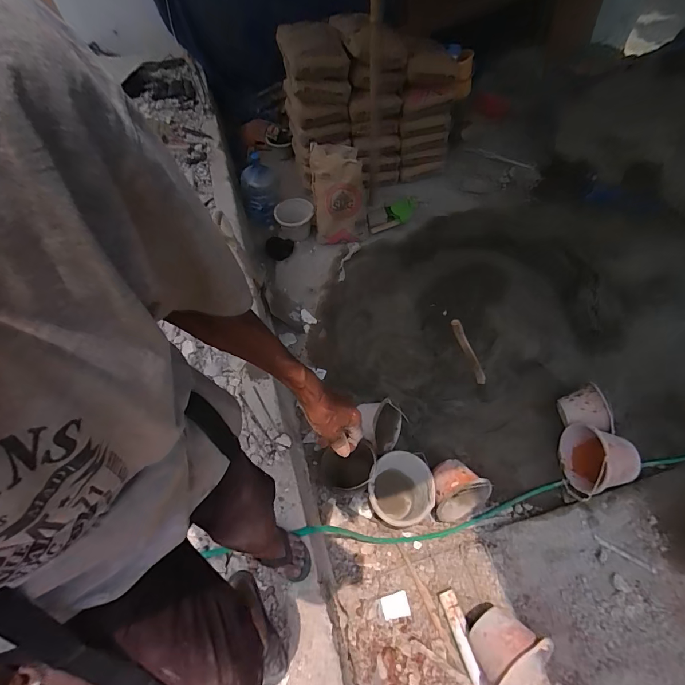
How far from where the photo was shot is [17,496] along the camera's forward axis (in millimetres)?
188

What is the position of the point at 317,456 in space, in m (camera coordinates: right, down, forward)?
(-0.122, 0.547, 1.770)

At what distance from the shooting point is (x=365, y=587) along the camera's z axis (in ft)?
4.658

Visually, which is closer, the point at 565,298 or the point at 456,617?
the point at 456,617

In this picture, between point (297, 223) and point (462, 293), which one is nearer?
point (462, 293)

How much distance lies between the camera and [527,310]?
2.060 metres

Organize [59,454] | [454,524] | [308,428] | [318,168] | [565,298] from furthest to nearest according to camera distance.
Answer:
[318,168] → [565,298] → [308,428] → [454,524] → [59,454]

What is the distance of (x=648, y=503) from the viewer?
153.4cm

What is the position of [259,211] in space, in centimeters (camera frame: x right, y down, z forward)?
(-59.3, -93.1, 263.3)

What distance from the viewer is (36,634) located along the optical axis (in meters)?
0.367

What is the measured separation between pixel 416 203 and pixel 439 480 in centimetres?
203.3

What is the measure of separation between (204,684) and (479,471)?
4.676 ft

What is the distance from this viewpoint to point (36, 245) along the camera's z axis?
0.157 m

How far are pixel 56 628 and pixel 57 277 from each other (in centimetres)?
41.4

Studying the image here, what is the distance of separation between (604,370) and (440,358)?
0.829 m

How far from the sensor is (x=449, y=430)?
1783 mm

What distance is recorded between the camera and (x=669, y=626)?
4.193 ft

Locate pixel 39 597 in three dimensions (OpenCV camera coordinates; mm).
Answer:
(-301, 254, 368)

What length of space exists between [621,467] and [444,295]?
1133mm

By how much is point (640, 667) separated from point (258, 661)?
4.505ft

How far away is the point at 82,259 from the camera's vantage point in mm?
167

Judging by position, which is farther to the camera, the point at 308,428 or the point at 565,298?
the point at 565,298

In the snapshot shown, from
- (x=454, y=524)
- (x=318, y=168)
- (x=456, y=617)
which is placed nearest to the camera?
(x=456, y=617)
